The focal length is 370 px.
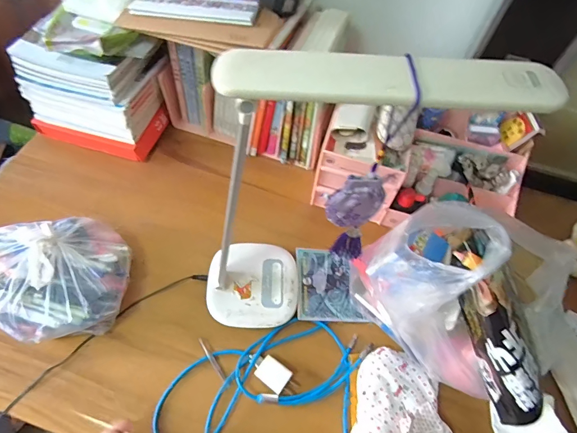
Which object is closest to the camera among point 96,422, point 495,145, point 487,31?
point 96,422

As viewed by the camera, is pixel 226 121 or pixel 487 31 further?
pixel 226 121

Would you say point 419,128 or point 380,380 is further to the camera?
point 419,128

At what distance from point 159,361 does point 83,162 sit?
436 millimetres

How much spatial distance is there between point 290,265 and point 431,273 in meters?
0.280

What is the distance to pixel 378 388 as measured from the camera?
533 mm

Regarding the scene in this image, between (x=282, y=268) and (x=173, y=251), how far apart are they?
201mm

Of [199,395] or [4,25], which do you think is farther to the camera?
[4,25]

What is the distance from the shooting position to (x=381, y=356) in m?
0.565

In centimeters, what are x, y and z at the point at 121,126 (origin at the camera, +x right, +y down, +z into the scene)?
(-31.2, -16.7, 68.8)

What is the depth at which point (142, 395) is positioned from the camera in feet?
1.795

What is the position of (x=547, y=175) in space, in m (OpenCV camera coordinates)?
(0.552, -0.087, 0.788)

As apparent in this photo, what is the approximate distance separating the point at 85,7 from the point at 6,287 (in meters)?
0.471

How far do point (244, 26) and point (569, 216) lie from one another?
29.26 inches

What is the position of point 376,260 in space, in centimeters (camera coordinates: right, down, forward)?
(11.7, 5.8, 48.9)

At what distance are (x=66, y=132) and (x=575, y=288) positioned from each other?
103.1cm

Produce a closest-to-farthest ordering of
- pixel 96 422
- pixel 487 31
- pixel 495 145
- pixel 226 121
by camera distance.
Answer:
pixel 96 422 → pixel 487 31 → pixel 495 145 → pixel 226 121

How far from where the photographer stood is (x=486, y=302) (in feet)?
1.308

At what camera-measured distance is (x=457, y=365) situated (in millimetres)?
454

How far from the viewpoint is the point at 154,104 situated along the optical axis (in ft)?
2.479

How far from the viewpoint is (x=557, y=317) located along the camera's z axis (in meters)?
0.481

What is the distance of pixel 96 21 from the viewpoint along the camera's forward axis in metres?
0.629

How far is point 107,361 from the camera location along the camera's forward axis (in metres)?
0.561
